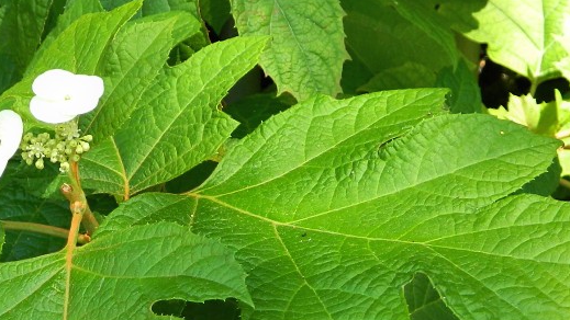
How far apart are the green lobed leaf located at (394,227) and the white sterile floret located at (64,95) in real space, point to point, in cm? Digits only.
13.9

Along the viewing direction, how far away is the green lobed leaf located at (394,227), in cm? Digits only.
58.9

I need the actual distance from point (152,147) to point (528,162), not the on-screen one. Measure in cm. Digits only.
15.7

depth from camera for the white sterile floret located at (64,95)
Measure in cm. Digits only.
60.0

